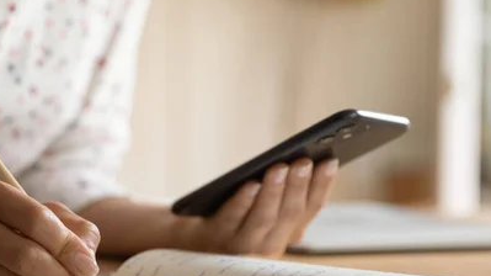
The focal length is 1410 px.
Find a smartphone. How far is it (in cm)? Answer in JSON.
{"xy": [303, 144], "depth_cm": 74.4}
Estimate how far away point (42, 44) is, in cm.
99.7
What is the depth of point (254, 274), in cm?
68.3
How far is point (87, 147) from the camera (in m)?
1.038
